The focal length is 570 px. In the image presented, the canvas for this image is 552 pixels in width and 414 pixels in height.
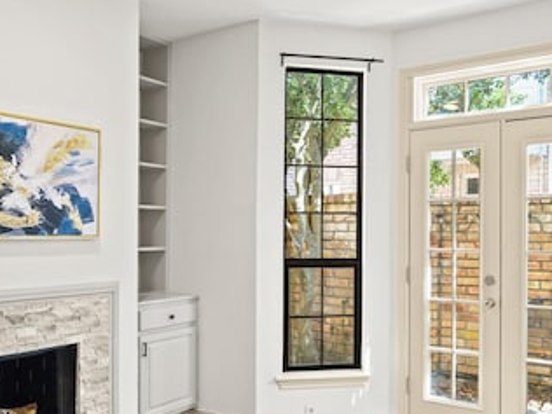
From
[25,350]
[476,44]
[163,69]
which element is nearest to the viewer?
[25,350]

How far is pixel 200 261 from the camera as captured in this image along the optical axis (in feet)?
14.2

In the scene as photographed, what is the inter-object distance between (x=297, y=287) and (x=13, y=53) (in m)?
2.28

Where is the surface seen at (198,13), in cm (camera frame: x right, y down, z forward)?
(-51, -131, 399)

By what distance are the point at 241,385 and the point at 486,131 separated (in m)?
2.42

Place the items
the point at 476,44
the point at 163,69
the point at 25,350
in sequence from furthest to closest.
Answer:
the point at 163,69
the point at 476,44
the point at 25,350

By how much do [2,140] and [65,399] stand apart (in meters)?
1.48

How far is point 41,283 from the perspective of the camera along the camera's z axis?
10.5 ft

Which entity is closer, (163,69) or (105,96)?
(105,96)

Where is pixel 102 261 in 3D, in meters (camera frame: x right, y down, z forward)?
(-1.02, 0.33, 3.49)

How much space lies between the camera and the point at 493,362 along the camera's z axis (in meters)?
3.62

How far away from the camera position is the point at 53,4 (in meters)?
3.30

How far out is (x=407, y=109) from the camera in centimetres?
406

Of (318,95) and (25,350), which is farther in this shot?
(318,95)

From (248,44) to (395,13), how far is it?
1039 mm

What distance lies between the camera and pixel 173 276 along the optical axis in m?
4.49

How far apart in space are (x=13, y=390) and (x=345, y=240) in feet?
7.44

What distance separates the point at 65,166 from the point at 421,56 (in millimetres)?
2465

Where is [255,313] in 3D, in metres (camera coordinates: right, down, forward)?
(-0.13, 0.75, 4.01)

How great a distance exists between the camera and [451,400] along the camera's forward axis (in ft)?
12.5

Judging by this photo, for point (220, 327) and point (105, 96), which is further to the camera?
point (220, 327)

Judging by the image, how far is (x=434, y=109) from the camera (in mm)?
4027

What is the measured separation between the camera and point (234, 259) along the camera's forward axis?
4.13m
